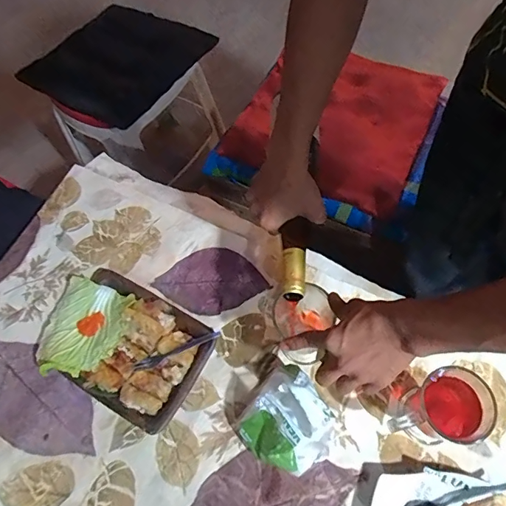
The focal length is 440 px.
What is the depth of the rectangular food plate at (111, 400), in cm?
62.8
